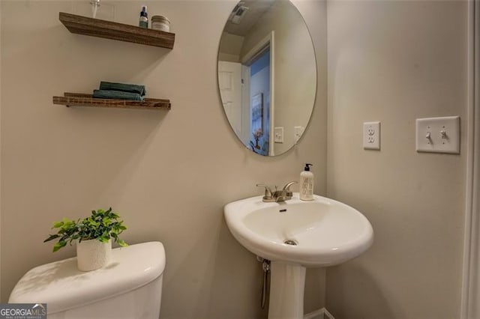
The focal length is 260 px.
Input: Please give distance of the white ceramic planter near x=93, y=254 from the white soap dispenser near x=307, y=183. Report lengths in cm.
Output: approx 72.7 cm
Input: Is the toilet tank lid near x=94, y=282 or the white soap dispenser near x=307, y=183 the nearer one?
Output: The toilet tank lid, I think.
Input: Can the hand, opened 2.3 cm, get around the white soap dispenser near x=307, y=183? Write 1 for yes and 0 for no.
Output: 0
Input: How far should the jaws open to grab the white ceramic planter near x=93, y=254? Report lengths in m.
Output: Approximately 0.096 m.
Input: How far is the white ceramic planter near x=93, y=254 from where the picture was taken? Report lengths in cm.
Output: It's 67.7 cm away.
